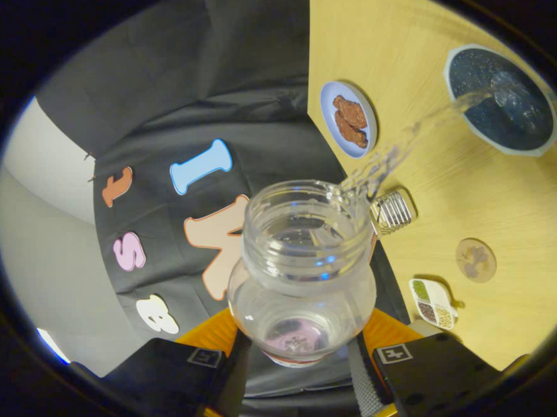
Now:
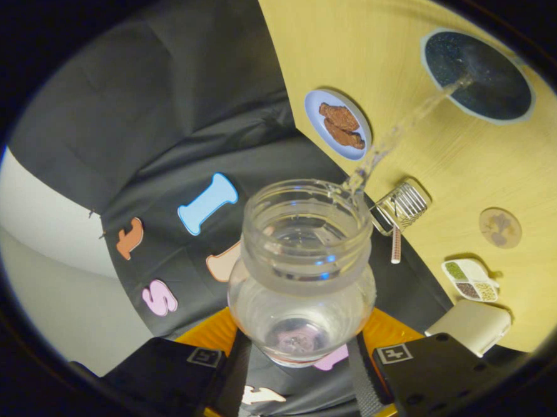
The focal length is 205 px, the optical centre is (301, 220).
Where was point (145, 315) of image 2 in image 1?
[111, 267]
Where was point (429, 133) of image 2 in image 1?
[433, 148]
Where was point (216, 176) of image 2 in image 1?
[216, 142]
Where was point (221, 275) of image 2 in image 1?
[196, 240]
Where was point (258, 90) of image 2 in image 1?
[281, 70]
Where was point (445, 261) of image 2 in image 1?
[413, 278]
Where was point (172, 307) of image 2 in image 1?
[140, 263]
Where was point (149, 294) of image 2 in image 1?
[120, 246]
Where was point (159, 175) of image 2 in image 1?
[163, 132]
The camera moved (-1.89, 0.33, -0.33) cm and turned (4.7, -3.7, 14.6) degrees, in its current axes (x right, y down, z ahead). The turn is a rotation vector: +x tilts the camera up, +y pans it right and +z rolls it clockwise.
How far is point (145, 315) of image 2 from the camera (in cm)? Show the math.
Same point in image 1: (111, 267)
Lens distortion: too large to triangulate
Depth ~ 78.4 cm
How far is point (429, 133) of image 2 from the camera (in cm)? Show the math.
Same point in image 1: (433, 148)
Lens distortion: too large to triangulate
Depth ~ 24.2 cm
